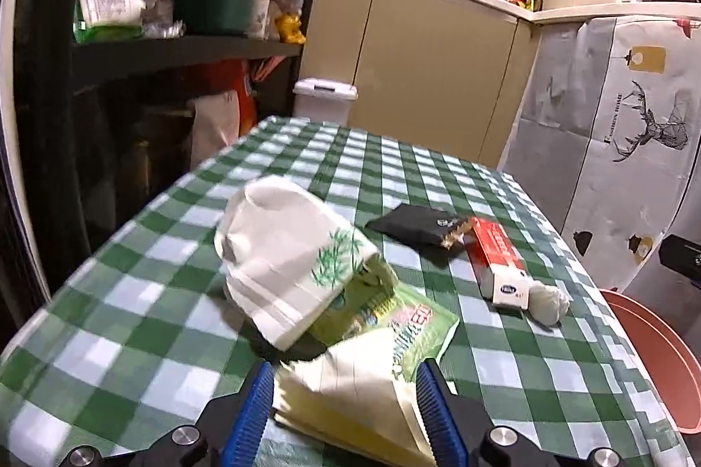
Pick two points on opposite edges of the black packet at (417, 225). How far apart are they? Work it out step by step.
Actual span ≈ 9.0 cm
Edges: (373, 219), (466, 232)
Span in pixels = √((466 - 373)² + (232 - 219)²) = 94 px
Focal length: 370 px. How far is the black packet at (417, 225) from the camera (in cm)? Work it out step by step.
Depth = focal length × actual span / span in pixels = 370 × 9.0 / 94 = 35.4 cm
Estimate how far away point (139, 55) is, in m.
0.274
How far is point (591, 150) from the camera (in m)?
0.677
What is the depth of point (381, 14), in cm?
105.5
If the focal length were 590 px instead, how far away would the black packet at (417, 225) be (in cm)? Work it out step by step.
Depth = focal length × actual span / span in pixels = 590 × 9.0 / 94 = 56.5 cm
